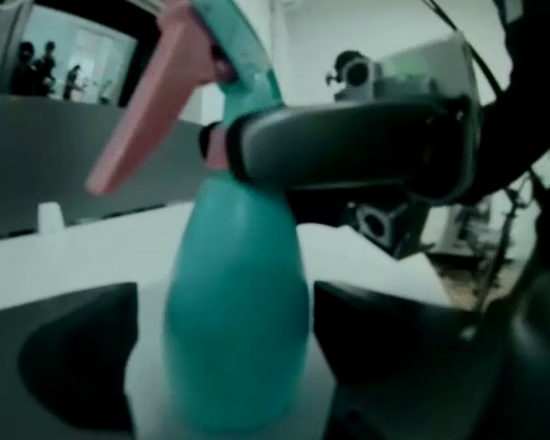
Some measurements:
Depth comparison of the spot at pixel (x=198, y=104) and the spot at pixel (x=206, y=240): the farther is the spot at pixel (x=198, y=104).
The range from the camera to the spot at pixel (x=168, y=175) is four hundred forty-five millimetres.
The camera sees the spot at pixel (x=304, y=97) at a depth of one thousand eight hundred one millimetres.
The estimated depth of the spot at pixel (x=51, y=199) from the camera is one hundred ninety-nine millimetres.
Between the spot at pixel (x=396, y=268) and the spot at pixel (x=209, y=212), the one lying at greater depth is the spot at pixel (x=396, y=268).
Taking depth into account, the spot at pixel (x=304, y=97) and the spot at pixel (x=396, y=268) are two thousand twenty millimetres apart.
